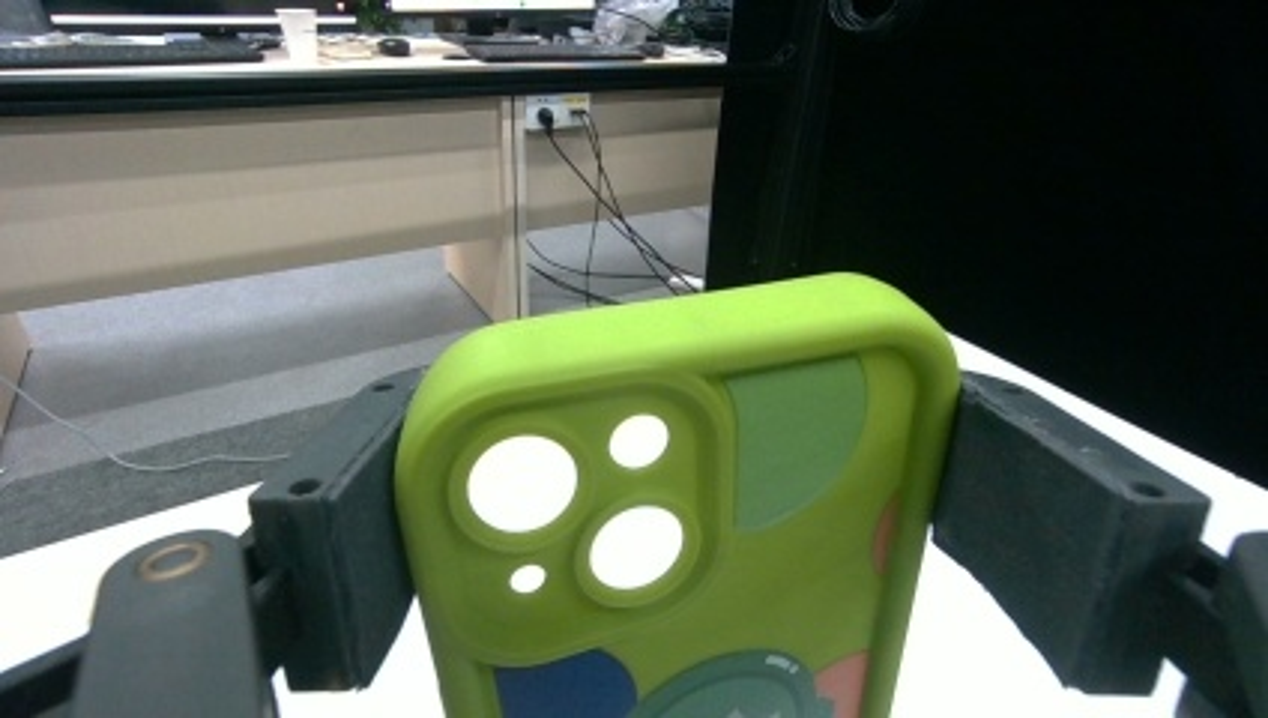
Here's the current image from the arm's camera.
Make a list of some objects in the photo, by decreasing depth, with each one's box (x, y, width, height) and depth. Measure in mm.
1. white power outlet: [526, 93, 63, 39], 1567 mm
2. black keyboard: [464, 45, 179, 18], 1505 mm
3. black panel: [709, 0, 122, 287], 1387 mm
4. black keyboard: [0, 42, 263, 27], 1255 mm
5. black panel: [801, 0, 467, 485], 1000 mm

